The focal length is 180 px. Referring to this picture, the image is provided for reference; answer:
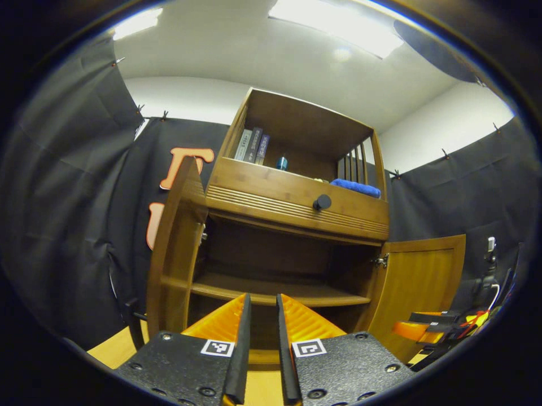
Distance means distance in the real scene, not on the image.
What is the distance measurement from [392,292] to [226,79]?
2.826m

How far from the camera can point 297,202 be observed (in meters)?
0.446

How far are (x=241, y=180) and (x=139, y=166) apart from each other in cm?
85.9

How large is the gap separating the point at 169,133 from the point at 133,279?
1.089m

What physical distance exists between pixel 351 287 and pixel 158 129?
1.494 meters

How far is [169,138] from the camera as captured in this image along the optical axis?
0.986 m

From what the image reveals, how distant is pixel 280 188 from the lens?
45.0cm

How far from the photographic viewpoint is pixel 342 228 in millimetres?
453

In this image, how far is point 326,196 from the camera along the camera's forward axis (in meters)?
0.429

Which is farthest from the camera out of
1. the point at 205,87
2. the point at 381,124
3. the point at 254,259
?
the point at 381,124

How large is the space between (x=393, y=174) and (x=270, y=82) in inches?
77.70

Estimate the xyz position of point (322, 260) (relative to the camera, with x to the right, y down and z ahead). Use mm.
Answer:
(241, 303, 774)

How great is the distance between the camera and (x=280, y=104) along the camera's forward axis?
2.199 feet

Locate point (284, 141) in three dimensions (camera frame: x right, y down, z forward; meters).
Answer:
(0.075, -0.369, 0.908)

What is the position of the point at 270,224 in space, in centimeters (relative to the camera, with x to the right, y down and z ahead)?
(-0.2, 5.8, 42.2)

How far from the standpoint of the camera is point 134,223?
2.688 ft

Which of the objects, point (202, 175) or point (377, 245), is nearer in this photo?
point (377, 245)

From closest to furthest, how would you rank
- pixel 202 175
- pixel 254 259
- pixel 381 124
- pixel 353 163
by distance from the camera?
1. pixel 254 259
2. pixel 353 163
3. pixel 202 175
4. pixel 381 124

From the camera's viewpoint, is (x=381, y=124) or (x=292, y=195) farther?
(x=381, y=124)

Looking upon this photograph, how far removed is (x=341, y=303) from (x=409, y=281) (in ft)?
0.686

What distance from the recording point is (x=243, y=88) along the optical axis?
5.512 ft

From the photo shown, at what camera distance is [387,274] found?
41.5 cm
